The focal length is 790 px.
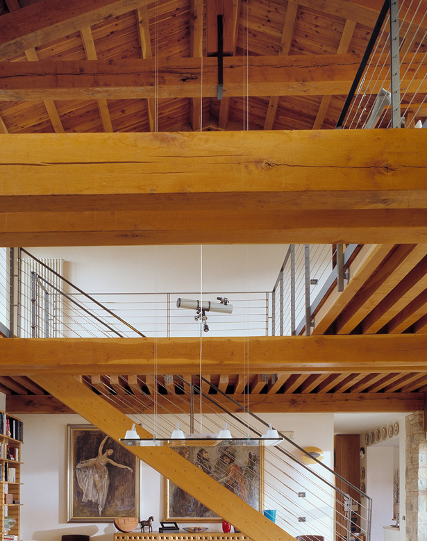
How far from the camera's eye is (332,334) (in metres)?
7.61

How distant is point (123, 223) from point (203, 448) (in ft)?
28.3

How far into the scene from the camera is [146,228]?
3971 mm

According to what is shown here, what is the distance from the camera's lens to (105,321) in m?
11.9

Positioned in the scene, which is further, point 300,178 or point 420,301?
point 420,301

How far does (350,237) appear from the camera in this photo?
170 inches

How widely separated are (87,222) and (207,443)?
3258mm

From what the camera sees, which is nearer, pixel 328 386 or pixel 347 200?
pixel 347 200

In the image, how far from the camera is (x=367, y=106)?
8.50 metres

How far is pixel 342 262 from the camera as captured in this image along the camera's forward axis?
6.22m

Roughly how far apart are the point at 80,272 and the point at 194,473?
14.5ft

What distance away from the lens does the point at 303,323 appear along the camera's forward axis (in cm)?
851

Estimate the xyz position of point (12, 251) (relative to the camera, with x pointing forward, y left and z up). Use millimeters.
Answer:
(8768, 2263, 221)

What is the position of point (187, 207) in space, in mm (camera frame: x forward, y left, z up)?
(3547, 119, 281)

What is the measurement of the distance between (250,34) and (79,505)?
7.20 metres

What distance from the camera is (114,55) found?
895 cm

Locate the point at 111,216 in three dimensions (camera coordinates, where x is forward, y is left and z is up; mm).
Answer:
(3967, 514, 272)

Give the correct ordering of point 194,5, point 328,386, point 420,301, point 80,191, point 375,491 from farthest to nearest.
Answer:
point 375,491
point 328,386
point 194,5
point 420,301
point 80,191

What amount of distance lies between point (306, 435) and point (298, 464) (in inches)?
20.8

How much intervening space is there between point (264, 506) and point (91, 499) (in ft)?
8.58

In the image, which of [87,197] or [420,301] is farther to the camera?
[420,301]

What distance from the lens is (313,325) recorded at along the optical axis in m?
7.76

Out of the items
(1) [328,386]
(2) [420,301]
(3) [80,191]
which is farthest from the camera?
(1) [328,386]
